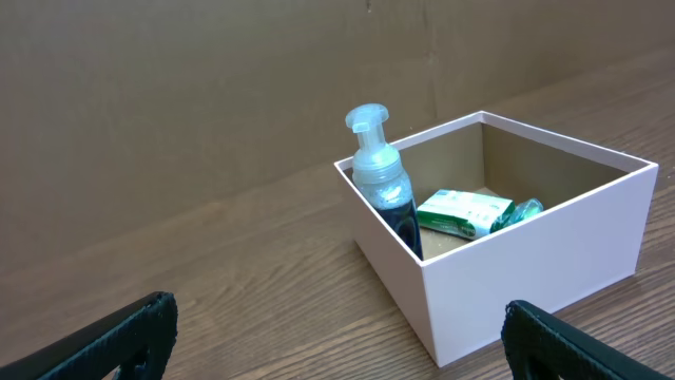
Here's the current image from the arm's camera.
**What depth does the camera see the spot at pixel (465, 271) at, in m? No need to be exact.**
0.21

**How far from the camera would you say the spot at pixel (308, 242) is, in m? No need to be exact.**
0.43

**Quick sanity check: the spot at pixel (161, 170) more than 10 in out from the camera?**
Yes

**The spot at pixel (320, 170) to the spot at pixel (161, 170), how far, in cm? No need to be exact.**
26

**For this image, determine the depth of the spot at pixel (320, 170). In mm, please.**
606

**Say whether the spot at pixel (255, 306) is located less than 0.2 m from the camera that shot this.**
No

